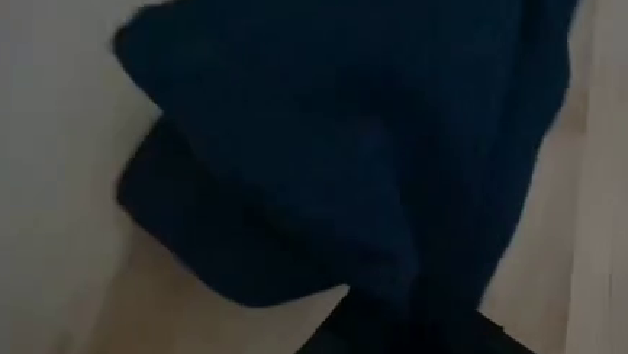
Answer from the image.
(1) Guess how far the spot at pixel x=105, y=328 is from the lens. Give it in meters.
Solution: 0.150
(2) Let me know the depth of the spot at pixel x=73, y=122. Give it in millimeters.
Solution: 163
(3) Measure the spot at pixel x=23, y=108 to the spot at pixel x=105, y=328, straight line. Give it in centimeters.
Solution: 7.4
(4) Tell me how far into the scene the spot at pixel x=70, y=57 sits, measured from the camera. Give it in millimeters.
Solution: 167
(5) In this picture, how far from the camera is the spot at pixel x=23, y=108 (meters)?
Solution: 0.160
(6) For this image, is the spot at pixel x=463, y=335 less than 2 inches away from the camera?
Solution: no
